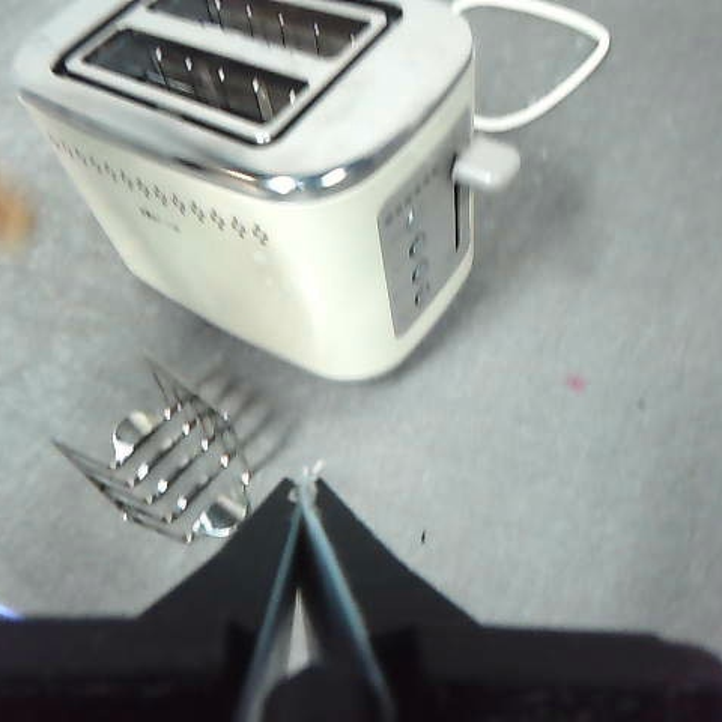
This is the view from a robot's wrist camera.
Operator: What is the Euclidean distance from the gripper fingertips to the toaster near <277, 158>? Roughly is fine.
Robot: Approximately 0.20 m
